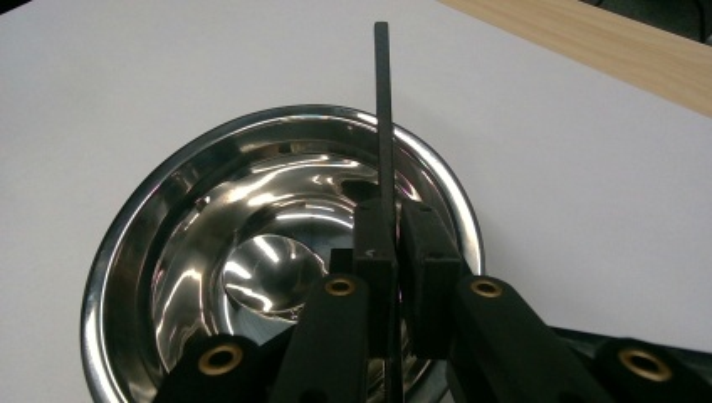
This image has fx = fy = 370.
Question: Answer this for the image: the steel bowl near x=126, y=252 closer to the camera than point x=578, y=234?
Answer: Yes

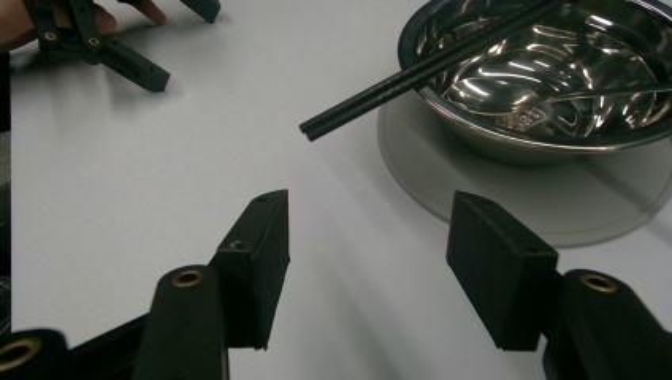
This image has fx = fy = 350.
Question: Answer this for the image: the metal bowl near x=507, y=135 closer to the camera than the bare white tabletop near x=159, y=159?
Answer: Yes

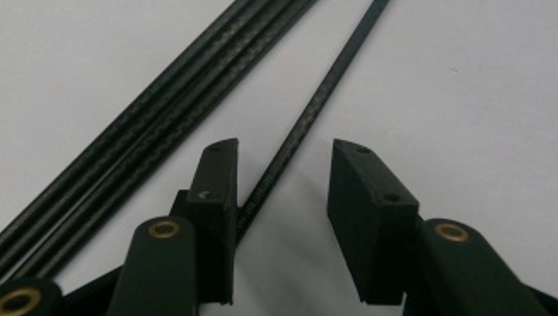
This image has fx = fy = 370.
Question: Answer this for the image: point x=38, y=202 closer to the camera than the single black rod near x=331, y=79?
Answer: Yes

